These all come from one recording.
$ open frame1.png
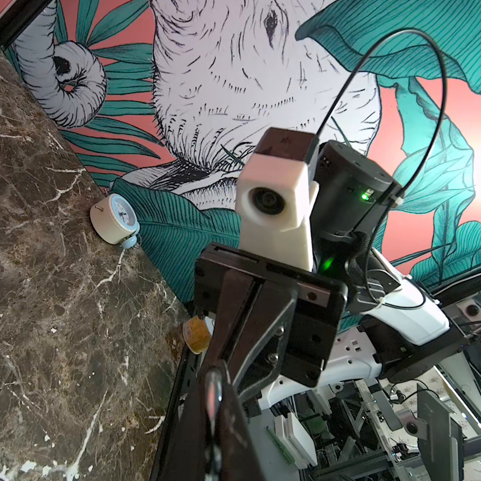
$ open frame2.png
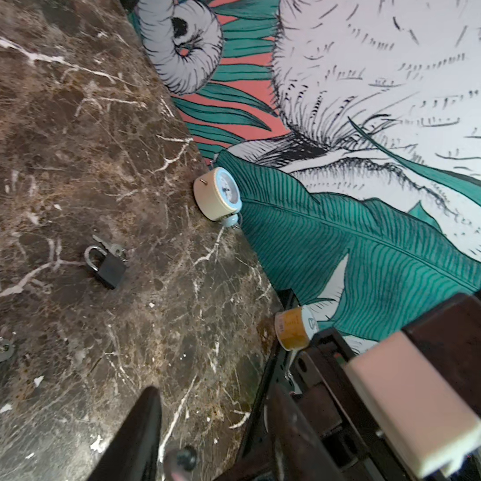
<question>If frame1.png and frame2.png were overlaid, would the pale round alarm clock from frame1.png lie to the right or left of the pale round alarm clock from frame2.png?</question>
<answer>left</answer>
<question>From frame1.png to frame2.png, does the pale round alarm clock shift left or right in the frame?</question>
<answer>right</answer>
